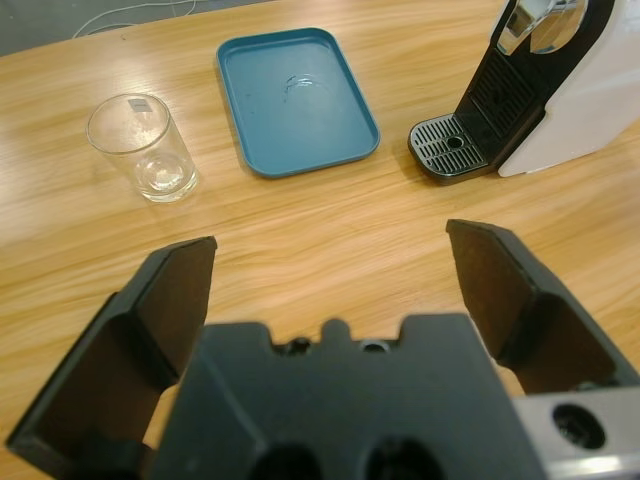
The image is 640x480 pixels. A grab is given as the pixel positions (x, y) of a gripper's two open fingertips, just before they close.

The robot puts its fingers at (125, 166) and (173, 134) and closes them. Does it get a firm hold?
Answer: No

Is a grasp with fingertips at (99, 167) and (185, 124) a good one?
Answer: Yes

